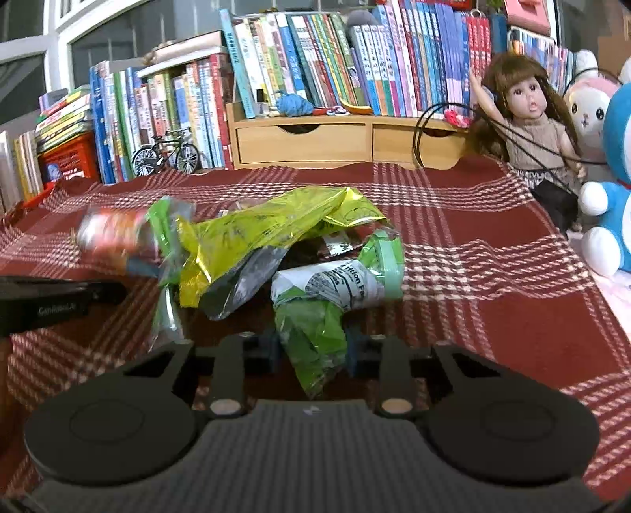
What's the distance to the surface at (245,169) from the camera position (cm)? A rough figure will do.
Somewhere near 49 centimeters.

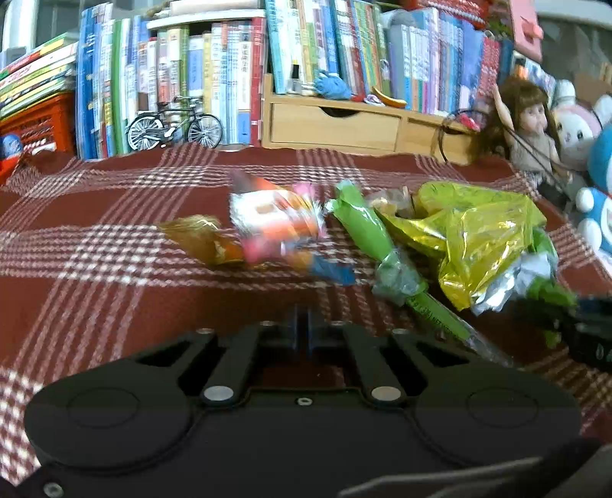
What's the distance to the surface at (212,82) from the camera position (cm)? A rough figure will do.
Somewhere near 43 centimeters.

